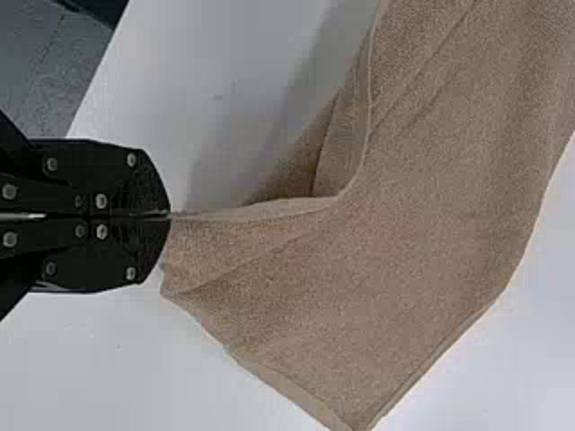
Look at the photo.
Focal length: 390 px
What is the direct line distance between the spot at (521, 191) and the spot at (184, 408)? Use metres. Roughly 0.328 m
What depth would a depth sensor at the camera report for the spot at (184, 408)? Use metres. Roughly 0.310 m
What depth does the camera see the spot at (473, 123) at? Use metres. Roughly 0.295 m
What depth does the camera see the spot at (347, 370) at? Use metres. Roughly 0.330 m
